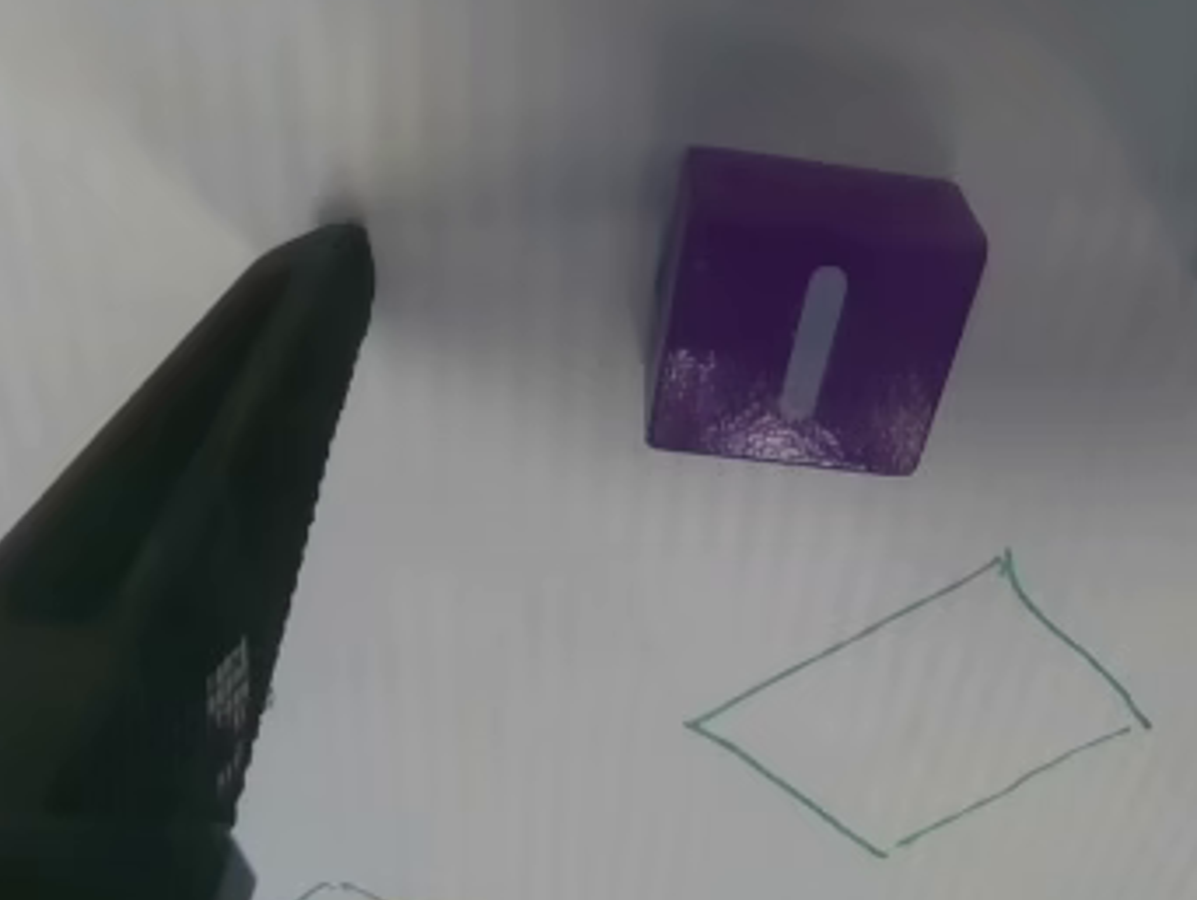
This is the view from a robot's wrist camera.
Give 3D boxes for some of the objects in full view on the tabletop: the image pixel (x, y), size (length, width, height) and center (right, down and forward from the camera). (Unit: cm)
purple cube: [810, 313]; [3.0, 2.9, 1.6]; [2.1, -1.6, 11.9] cm

